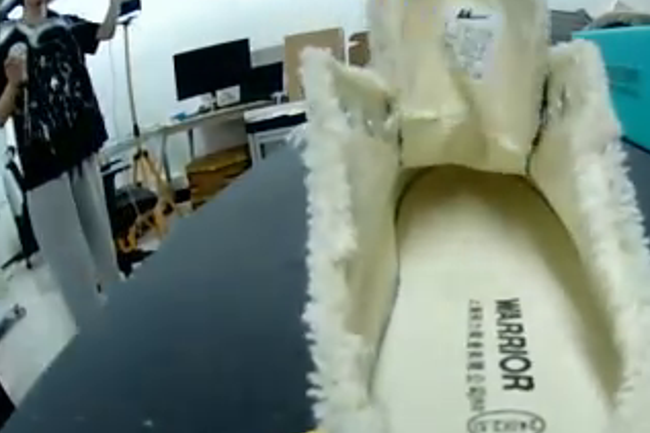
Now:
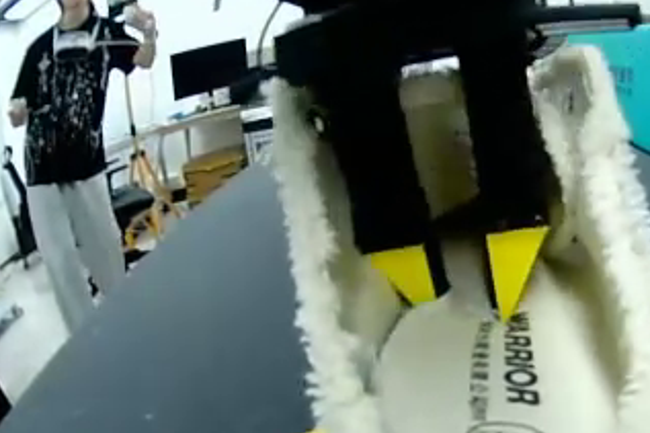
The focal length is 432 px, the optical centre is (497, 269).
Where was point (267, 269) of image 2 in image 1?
[270, 269]
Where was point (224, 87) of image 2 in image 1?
[229, 87]
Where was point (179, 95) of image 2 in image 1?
[182, 95]
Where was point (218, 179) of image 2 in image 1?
[221, 179]
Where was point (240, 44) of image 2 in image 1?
[244, 44]
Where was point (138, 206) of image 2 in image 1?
[141, 206]
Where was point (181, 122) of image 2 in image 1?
[184, 122]
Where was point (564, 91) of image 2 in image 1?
moved
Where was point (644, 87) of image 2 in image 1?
out of view
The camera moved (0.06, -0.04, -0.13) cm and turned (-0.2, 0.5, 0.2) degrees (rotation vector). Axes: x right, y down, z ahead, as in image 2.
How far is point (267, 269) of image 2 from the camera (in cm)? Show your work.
Same point in image 1: (270, 269)
Lens distortion: too large to triangulate
Depth by eye ≈ 21.8 cm
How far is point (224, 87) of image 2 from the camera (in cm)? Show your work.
Same point in image 1: (229, 87)
Lens distortion: too large to triangulate
Depth by eye ≈ 233.5 cm
